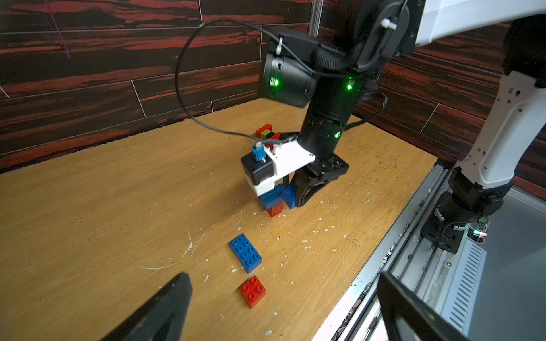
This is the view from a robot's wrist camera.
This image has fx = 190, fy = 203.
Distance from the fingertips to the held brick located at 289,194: 24 cm.
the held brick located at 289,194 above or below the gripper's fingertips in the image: Above.
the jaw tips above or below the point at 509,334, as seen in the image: Above.
